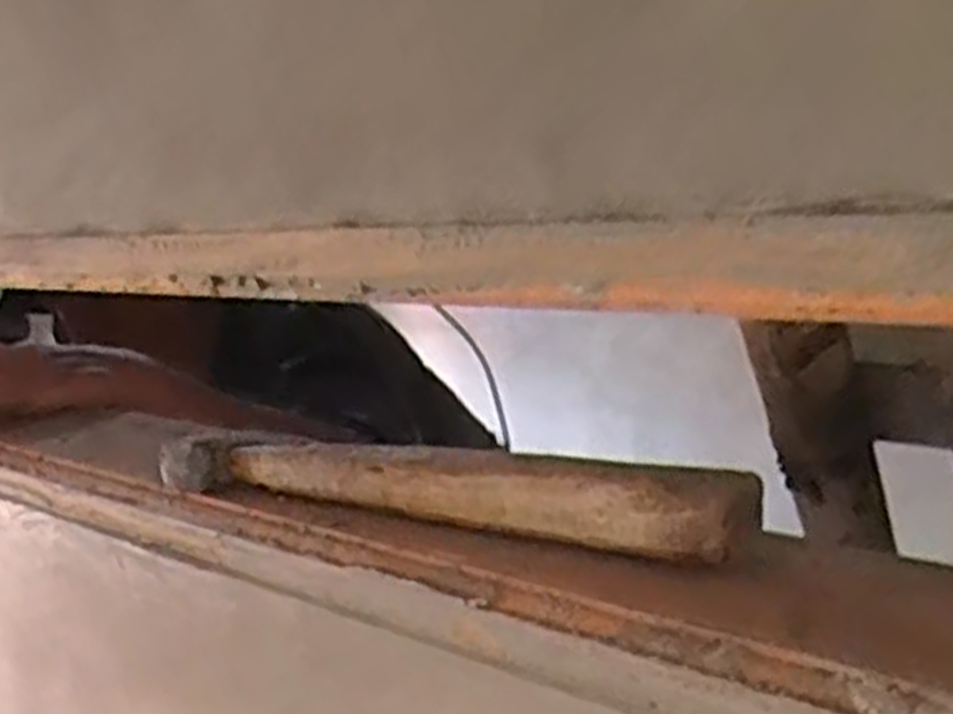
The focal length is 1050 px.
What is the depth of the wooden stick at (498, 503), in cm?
41.7
